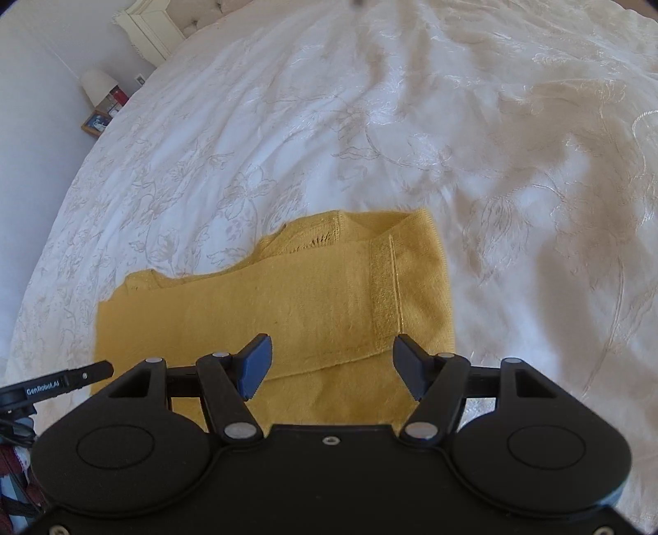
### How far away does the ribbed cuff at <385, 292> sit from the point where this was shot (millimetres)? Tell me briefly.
193 mm from the camera.

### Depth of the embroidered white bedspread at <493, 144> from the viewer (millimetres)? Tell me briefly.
Approximately 206 mm.

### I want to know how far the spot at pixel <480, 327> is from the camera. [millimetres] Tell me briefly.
Close to 169 mm.

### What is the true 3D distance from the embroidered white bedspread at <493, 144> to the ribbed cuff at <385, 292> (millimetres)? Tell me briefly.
My estimate is 150 mm.

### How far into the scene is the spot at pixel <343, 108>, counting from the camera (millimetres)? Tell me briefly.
Looks like 302 mm.

